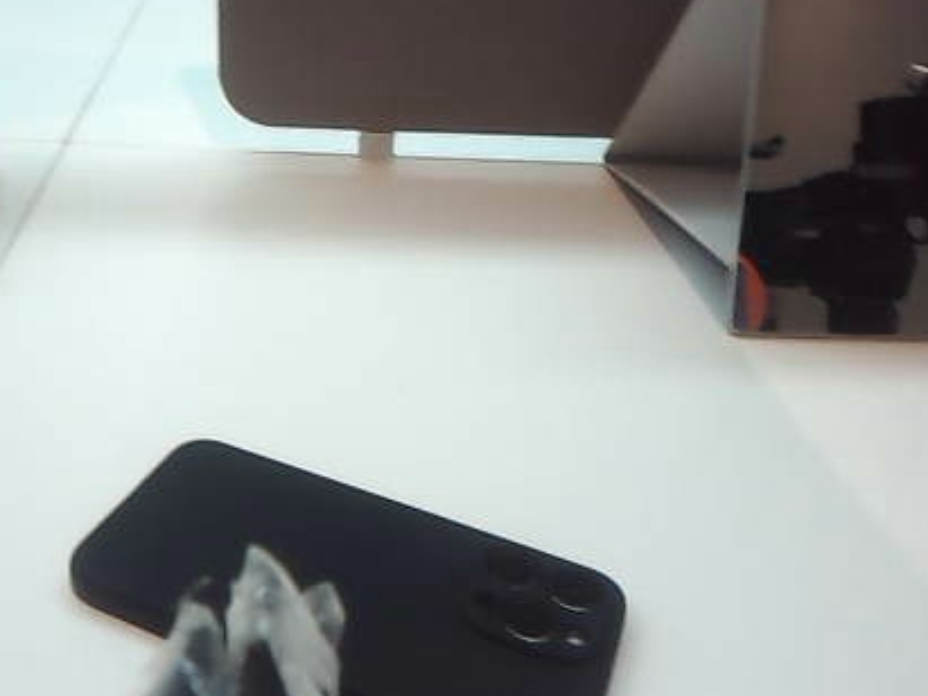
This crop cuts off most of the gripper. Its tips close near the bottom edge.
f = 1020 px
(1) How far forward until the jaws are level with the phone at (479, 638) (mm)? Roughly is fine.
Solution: 145
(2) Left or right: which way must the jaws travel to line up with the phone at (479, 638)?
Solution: right
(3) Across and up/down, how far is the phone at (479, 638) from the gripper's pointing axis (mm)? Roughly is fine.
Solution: 53 to the right, then 162 down
